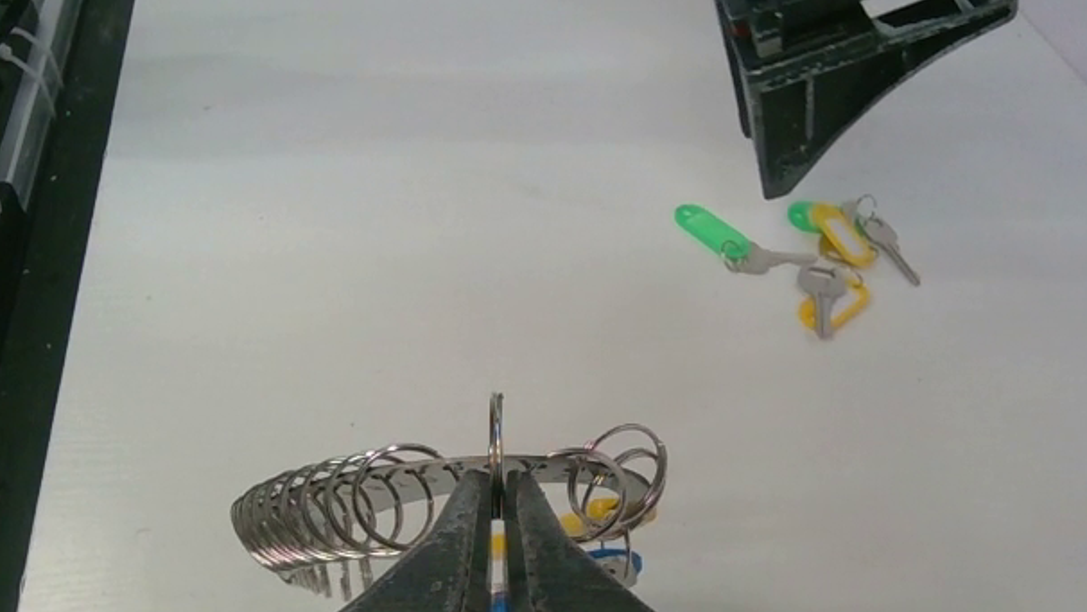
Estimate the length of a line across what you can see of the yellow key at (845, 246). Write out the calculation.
True span ≈ 4.7 cm
Endpoints: (811, 209), (865, 267)
Span in the image = √((865 − 811)² + (267 − 209)²) = 79 px
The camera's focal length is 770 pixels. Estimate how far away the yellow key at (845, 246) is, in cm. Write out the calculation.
Distance = focal length × true span ÷ span in the image = 770 × 4.7 ÷ 79 = 45.8 cm
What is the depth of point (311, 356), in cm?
35.1
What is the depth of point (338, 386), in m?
0.344
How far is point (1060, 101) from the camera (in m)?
0.574
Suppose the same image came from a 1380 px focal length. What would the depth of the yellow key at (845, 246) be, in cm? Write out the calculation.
Distance = focal length × true span ÷ span in the image = 1380 × 4.7 ÷ 79 = 82.1 cm
